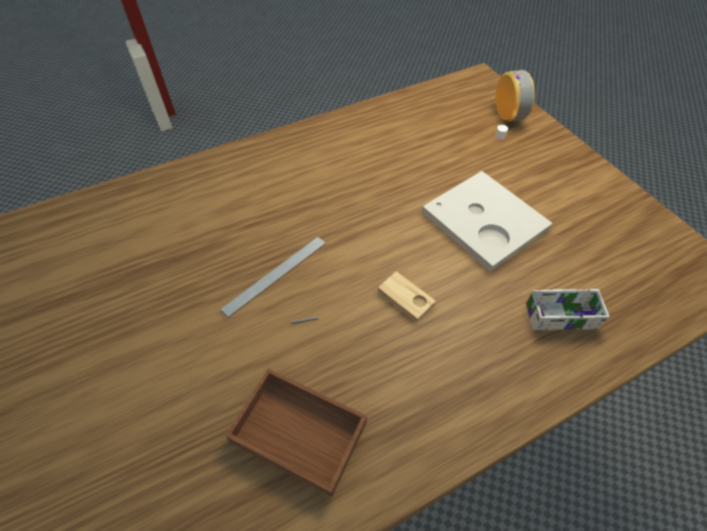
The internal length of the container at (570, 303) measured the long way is 8.2 cm.
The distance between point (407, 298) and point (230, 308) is 23.5 cm.
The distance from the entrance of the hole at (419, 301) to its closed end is 0.8 cm.
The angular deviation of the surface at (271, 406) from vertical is 90°.
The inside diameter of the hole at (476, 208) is 2.4 cm.
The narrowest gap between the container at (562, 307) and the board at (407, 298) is 12.2 cm.
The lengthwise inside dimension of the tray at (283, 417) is 11.9 cm.
